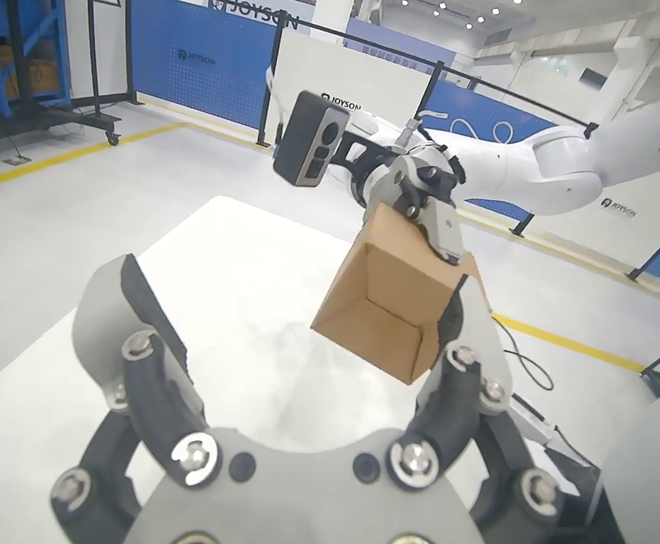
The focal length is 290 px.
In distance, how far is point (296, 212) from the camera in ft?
6.87

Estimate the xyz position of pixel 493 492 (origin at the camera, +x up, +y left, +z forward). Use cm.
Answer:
(-5.3, -3.9, 7.0)

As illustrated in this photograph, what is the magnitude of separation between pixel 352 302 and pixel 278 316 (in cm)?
30.0

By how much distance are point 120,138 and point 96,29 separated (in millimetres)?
1134

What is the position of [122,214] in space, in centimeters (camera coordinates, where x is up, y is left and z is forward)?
(31.2, 111.9, 145.9)

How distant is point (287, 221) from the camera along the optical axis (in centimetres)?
70.9

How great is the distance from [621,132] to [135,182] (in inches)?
84.98

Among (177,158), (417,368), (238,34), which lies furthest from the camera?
(238,34)

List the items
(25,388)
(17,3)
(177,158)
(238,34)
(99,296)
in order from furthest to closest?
(238,34) → (177,158) → (17,3) → (25,388) → (99,296)

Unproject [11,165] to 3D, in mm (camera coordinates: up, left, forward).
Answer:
(633, 1894, 1461)

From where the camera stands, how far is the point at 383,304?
18.3cm

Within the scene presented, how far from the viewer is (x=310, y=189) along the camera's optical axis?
2494mm

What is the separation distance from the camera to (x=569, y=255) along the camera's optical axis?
312.8cm

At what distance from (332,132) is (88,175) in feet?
6.95

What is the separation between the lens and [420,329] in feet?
0.61

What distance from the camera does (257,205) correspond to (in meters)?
1.99

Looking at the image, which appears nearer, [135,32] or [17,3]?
[17,3]

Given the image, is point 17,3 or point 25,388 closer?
point 25,388

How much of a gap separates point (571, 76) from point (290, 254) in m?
6.51

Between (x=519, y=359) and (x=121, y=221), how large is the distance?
7.282 ft

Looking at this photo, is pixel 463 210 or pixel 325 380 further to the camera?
pixel 463 210

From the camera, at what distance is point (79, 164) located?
66.28 inches

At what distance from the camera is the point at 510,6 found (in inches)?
190.26
